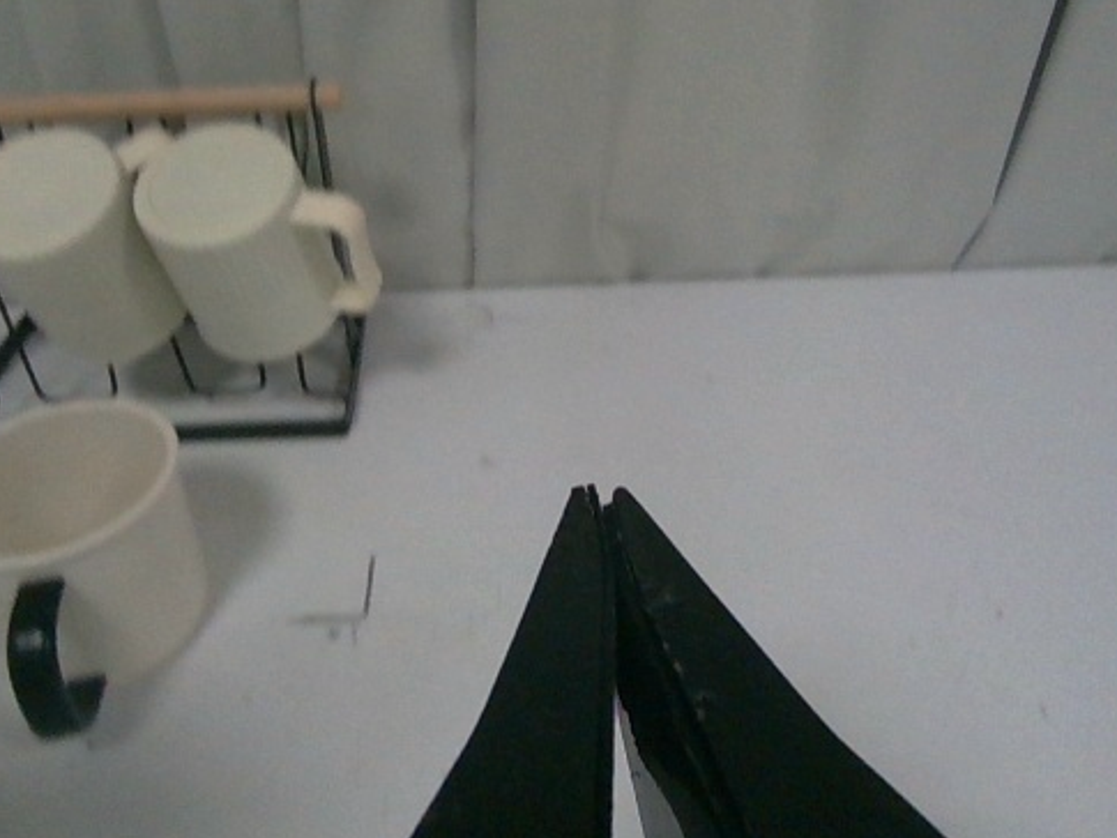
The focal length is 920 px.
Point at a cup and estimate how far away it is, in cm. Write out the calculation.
Pixel: (61, 519)
Endpoints: (15, 417), (151, 671)
Size in pixels = √((151 − 15)² + (671 − 417)²) = 288 px
Physical size ≈ 11.9 cm
Depth = focal length × physical size / size in pixels = 920 × 11.9 / 288 = 38.0 cm
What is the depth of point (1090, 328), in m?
0.575
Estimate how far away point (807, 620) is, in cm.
39.5
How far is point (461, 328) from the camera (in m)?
0.590
